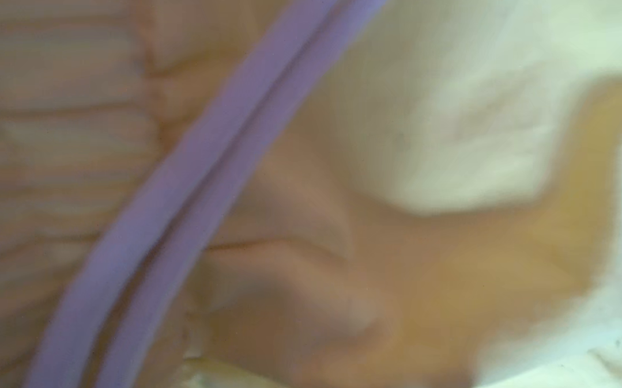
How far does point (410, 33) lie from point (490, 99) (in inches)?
0.96

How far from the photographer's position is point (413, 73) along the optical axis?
8.3 centimetres

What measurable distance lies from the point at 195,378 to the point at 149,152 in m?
0.05

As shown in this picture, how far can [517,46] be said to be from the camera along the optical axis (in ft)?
0.28

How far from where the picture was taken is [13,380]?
69 mm

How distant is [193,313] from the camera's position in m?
0.09

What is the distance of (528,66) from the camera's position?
86mm

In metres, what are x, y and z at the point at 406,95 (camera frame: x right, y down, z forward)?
(0.021, -0.020, 0.085)

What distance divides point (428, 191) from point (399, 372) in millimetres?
48

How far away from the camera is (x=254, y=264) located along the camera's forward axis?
87mm

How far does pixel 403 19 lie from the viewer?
0.257ft

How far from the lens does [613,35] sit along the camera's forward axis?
89 millimetres

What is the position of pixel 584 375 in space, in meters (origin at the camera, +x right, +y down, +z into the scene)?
(0.112, 0.070, 0.154)

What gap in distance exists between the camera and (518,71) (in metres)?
0.09

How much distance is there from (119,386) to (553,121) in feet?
0.36

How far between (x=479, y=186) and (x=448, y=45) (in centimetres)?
3.4

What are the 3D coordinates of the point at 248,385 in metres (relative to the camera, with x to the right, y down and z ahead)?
(-0.015, 0.044, 0.094)
